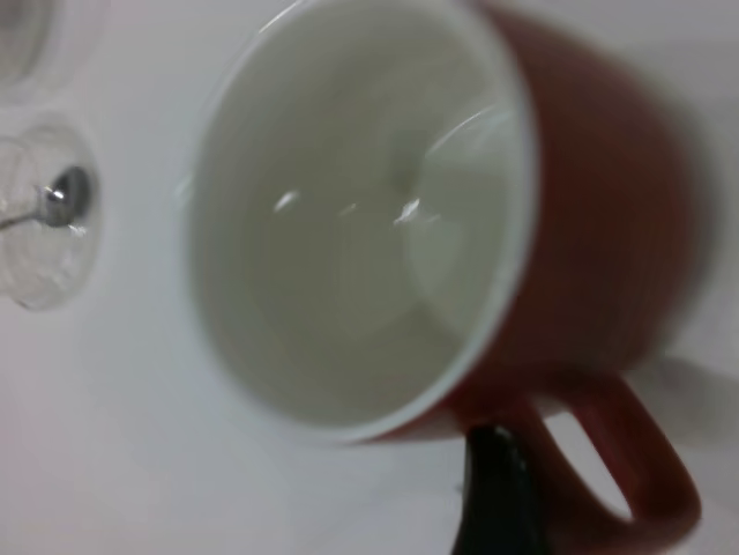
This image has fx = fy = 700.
Query: How far back from the lens is the spot at (217,515) (inches)? Reply in plain English.
Result: Around 9.2 inches.
Query: Is the spot at (207,22) less than 4 inches away from where the picture was taken? Reply YES or NO.
Result: NO
Query: How far is it from the spot at (732,325) over to the spot at (207,22) (inches)? Reply in plain English.
Result: approx 7.7 inches
